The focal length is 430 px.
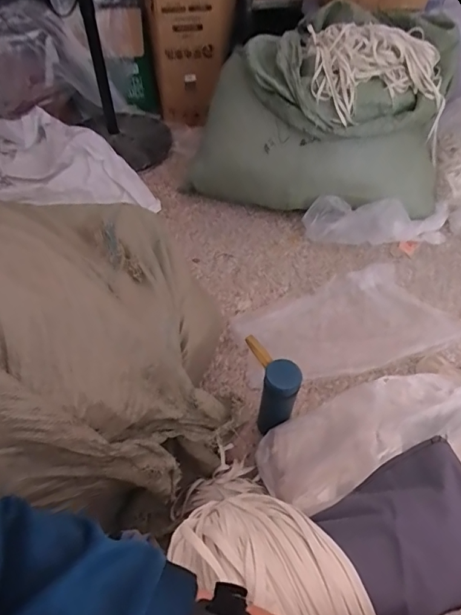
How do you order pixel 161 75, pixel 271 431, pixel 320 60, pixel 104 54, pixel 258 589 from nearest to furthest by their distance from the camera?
1. pixel 258 589
2. pixel 271 431
3. pixel 320 60
4. pixel 104 54
5. pixel 161 75

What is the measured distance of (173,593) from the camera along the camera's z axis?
26.7cm

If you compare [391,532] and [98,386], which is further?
[98,386]

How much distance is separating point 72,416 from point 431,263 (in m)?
1.00

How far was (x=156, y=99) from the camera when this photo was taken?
150.1 cm

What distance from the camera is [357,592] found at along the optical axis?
1.001 feet

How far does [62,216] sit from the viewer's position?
76.1 cm

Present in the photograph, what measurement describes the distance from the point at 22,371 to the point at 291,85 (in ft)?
2.96

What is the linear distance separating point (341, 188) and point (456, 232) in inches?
14.61

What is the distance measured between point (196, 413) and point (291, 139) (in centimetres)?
74.4

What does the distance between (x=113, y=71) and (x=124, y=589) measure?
1.27 m

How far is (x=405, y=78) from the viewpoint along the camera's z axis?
3.420ft

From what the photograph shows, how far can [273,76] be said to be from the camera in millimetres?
1055

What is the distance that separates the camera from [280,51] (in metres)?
1.04

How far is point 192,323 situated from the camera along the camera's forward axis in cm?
75.2

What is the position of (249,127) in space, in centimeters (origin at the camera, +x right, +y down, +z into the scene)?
(4.9, -46.8, 114.3)

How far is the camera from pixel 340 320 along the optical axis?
1.04 m

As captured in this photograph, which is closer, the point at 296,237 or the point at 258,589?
the point at 258,589

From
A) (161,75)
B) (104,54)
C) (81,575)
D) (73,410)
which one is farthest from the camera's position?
(161,75)

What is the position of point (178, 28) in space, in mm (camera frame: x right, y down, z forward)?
(-148, -787, 1242)

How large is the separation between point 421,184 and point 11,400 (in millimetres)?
1079

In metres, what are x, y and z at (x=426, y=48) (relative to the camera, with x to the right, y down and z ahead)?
(0.464, -0.615, 1.053)

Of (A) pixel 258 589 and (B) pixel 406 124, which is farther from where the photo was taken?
(B) pixel 406 124
